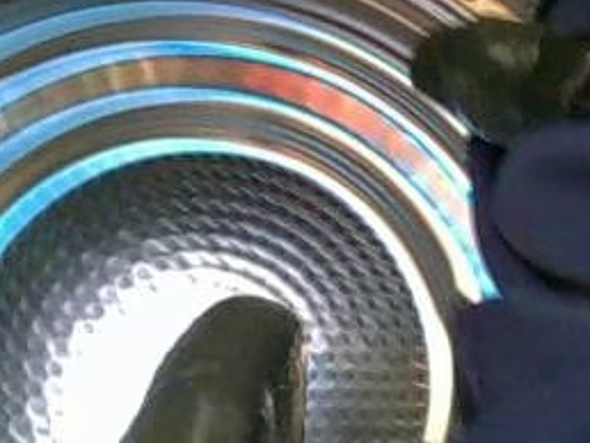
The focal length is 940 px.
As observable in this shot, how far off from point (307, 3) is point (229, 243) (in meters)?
0.159

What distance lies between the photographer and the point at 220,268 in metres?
0.593

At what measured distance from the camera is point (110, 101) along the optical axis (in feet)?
1.970

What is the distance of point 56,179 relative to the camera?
0.591m

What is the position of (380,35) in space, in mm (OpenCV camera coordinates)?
(55, -117, 596)

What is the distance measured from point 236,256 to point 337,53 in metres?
0.144

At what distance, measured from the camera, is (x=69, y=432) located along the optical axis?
559mm

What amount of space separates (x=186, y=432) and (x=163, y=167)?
21.08 inches

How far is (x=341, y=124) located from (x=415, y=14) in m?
0.082

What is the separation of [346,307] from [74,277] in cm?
16.5

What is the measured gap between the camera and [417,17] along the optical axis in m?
0.589

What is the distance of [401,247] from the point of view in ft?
1.954

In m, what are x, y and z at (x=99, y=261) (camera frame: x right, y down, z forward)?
(-0.117, 0.025, 0.585)

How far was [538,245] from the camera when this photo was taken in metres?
0.156

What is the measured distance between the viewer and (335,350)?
0.585m

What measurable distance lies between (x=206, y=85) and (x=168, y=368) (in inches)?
20.99

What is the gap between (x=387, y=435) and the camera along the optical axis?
57.1 cm

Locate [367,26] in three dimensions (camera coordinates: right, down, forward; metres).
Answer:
(0.046, -0.123, 0.597)
